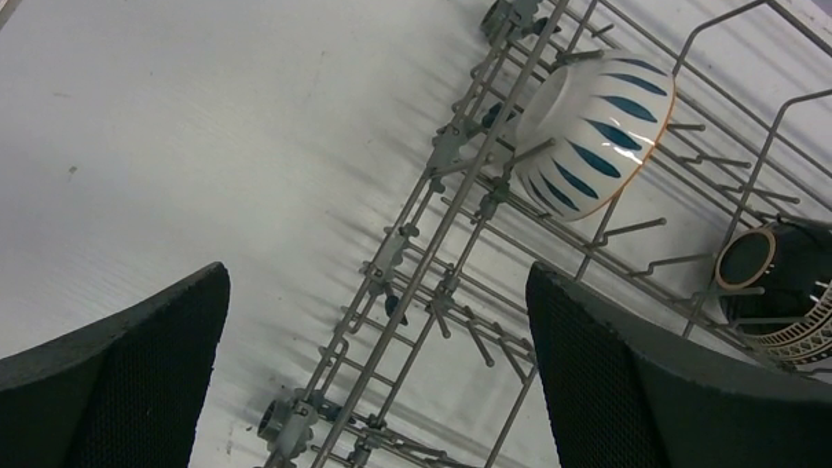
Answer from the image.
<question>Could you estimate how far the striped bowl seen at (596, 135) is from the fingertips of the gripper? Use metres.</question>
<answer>about 0.192 m</answer>
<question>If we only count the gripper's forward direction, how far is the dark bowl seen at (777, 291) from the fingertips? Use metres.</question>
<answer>about 0.121 m</answer>
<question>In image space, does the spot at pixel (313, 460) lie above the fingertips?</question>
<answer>no</answer>
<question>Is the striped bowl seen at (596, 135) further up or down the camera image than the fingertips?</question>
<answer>up</answer>
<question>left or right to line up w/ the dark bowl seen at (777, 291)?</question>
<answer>right</answer>
